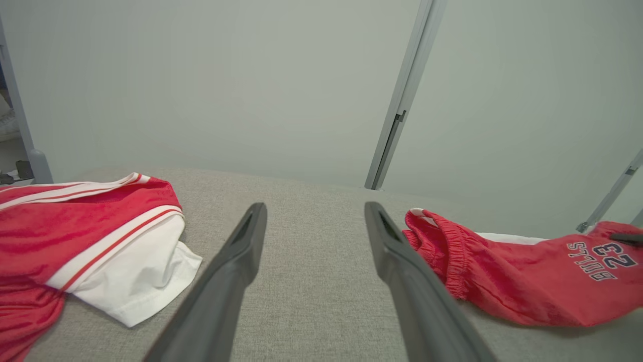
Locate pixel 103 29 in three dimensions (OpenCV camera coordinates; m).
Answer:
(-0.484, -0.364, 0.518)

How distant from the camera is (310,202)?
1.287 feet

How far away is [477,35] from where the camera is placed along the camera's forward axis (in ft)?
2.09

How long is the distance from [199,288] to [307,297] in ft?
0.60

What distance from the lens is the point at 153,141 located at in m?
0.65

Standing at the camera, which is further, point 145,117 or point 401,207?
point 145,117

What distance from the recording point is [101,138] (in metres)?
0.63

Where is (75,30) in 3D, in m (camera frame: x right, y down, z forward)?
(-0.546, -0.360, 0.509)

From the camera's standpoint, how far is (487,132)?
0.77 meters

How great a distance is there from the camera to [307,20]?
575mm

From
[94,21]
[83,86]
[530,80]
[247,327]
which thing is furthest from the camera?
[530,80]

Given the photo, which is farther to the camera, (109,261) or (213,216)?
(213,216)

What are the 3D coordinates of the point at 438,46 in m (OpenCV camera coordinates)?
(0.312, -0.390, 0.645)

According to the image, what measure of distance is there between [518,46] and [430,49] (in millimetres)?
256

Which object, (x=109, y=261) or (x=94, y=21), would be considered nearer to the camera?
(x=109, y=261)

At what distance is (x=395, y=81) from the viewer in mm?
671

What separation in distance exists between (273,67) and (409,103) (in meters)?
0.39

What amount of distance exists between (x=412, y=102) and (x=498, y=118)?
293mm

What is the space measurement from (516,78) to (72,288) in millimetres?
1009

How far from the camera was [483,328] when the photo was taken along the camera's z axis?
235 millimetres

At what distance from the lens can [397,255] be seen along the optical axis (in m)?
0.08

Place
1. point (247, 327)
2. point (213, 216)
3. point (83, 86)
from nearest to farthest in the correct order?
point (247, 327), point (213, 216), point (83, 86)

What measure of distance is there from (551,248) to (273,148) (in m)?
0.62
